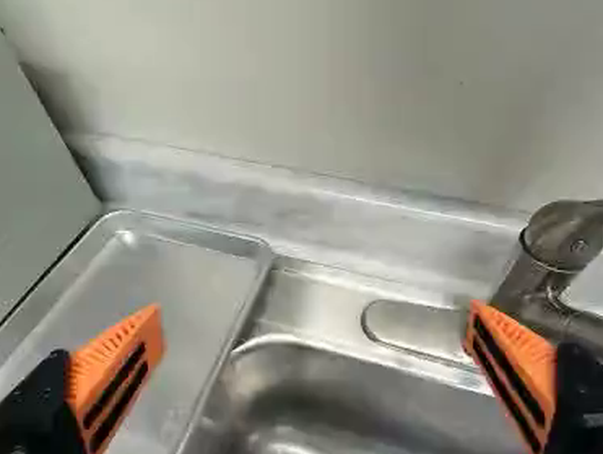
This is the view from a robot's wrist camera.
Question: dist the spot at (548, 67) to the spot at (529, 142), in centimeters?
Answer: 6.9 cm

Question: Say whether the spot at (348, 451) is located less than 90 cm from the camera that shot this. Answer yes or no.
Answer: Yes

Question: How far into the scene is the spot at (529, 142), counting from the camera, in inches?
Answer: 13.4 in

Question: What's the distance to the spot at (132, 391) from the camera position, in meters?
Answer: 0.156 m

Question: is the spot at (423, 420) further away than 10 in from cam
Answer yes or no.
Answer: Yes

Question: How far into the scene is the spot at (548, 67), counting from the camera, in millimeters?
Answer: 294 mm

